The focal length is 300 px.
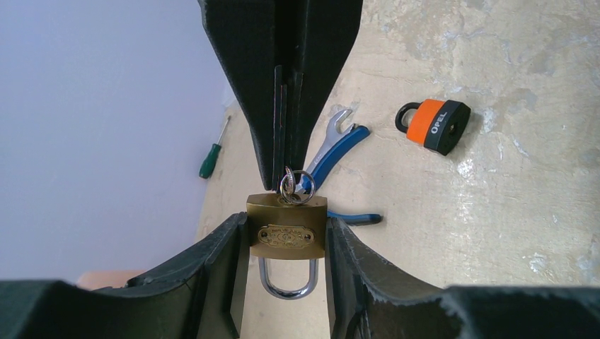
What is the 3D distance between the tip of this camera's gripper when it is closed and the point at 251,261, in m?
0.357

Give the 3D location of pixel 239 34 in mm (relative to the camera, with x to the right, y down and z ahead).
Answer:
(-20, -42, 92)

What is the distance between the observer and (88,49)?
605 millimetres

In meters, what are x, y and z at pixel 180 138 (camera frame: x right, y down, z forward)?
(-0.287, -0.077, 0.703)

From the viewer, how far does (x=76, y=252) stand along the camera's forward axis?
57.0 centimetres

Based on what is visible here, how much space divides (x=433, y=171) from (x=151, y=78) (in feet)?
2.108

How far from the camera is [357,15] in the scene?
102 mm

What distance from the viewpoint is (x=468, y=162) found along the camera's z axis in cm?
25.5

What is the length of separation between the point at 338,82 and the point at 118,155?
48.4 centimetres

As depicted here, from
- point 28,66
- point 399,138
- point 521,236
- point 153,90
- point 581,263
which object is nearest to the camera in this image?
point 581,263

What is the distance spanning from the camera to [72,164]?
576mm

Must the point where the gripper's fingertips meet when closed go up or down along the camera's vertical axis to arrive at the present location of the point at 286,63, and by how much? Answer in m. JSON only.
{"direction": "up", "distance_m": 0.062}

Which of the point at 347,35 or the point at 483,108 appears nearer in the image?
the point at 347,35

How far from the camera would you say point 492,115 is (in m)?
0.250

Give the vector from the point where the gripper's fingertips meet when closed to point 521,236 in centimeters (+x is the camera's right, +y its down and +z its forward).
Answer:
(16.1, 2.1, 6.3)

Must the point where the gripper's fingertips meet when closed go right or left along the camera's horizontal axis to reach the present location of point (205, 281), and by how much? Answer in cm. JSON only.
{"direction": "left", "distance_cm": 1.7}

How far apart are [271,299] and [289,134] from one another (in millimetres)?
348

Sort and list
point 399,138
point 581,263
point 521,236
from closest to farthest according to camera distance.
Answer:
point 581,263, point 521,236, point 399,138

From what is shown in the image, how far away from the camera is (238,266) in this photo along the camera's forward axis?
0.366 ft

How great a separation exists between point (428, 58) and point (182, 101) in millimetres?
576

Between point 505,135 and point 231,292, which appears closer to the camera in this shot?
point 231,292

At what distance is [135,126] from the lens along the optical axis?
0.647 m

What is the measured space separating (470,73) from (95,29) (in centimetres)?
70.0

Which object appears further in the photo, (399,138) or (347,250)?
(399,138)

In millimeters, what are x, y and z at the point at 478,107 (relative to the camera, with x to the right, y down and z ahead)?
(150, -56, 261)

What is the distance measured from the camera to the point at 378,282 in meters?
0.070

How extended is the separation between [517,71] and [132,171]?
2.200 feet
